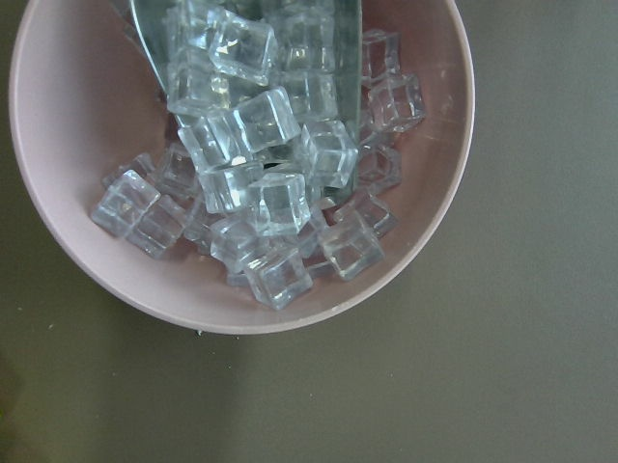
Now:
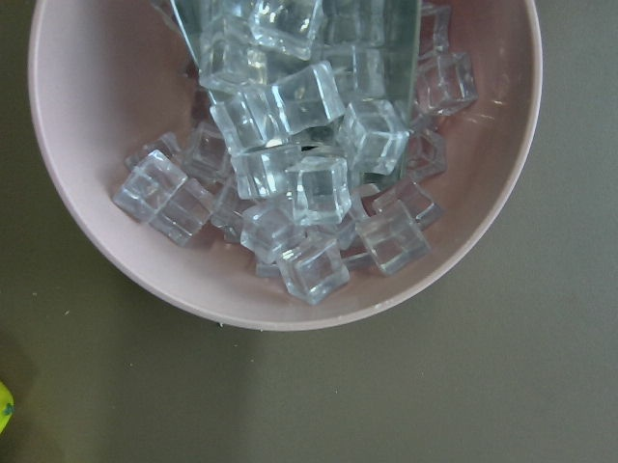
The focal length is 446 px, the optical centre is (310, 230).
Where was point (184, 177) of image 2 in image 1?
[157, 195]
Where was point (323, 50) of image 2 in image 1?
[280, 76]
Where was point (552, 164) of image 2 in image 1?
[505, 173]
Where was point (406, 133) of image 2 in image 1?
[355, 150]
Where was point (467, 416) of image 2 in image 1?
[436, 413]
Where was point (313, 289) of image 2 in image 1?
[278, 296]
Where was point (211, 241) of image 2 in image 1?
[186, 254]
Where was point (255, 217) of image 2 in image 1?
[223, 230]
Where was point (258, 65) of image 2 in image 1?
[221, 90]
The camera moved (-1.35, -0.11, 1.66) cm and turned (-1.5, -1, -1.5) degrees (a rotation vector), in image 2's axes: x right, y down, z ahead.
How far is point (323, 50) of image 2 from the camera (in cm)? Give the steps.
Match in image 1: (280, 76)
Lens distortion: small
Without the rotation = (280, 76) rotated by (1.5, 1, 1.5) degrees = (292, 62)
Parallax in x = 292 - 323 = -31 px
Pixels from centre = 292 - 310 = -18 px
Depth = (focal length * move right - pixels from centre * move ahead) / parallax = (446 * (-1.35) - (-18) * 1.66) / (-31) = (-602.1 - (-29.88)) / (-31) = -572.22 / (-31) = 18.5 cm
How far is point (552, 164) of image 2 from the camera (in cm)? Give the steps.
Match in image 1: (505, 173)
Lens distortion: small
Without the rotation = (505, 173) rotated by (1.5, 1, 1.5) degrees = (517, 166)
Parallax in x = 517 - 552 = -35 px
Pixels from centre = 517 - 310 = 207 px
Depth = (focal length * move right - pixels from centre * move ahead) / parallax = (446 * (-1.35) - 207 * 1.66) / (-35) = (-602.1 - 343.62) / (-35) = -945.72 / (-35) = 27.0 cm
